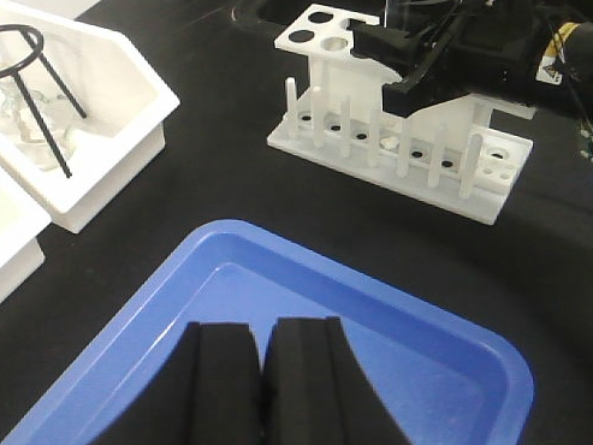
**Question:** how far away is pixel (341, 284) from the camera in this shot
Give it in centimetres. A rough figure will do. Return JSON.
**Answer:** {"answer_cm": 42}

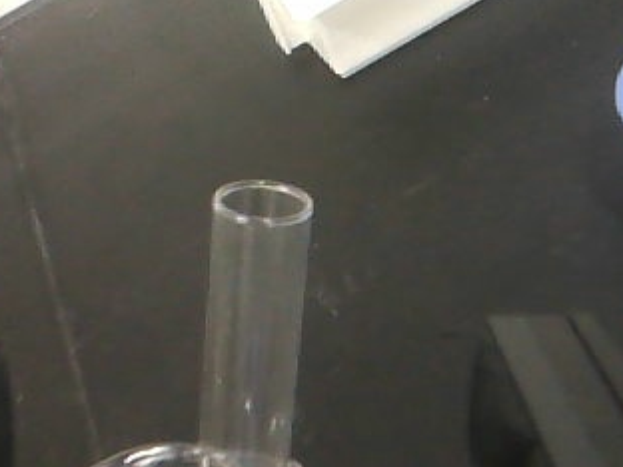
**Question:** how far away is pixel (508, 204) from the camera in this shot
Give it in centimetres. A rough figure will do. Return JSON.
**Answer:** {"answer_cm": 36}

